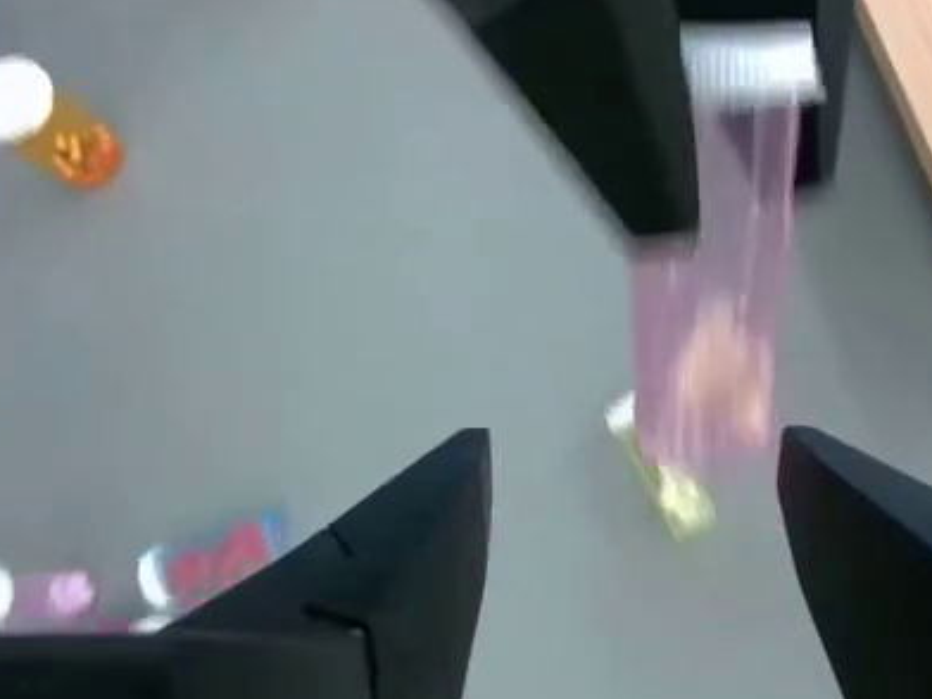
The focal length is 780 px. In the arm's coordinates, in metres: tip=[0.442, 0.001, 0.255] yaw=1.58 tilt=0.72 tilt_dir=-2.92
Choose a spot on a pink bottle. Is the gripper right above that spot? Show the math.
Pink bottle: pixel (721, 272)
Spot straight below the gripper: (704, 567)
Offset right in the image ≈ 0.011 m
Offset up in the image ≈ 0.026 m
Image right, in the arm's axes = (cos(yaw), sin(yaw)) = (cos(1.58), sin(1.58)) = (-0.009, 1.000)
Image up, in the arm's axes = (-sin(yaw), cos(yaw)) = (-1.000, -0.009)
Move = offset right * image right + offset up * image up = 0.011 * (-0.009, 1.000) + 0.026 * (-1.000, -0.009) = (-0.026, 0.011) m
Goal = tip + move = (0.442, 0.001) + (-0.026, 0.011) = (0.416, 0.012) m
Length of the move = sqrt((-0.026)^2 + 0.011^2) = 0.028 m
Lined up (within 0.02 m)? 0.028 >= 0.02, so no
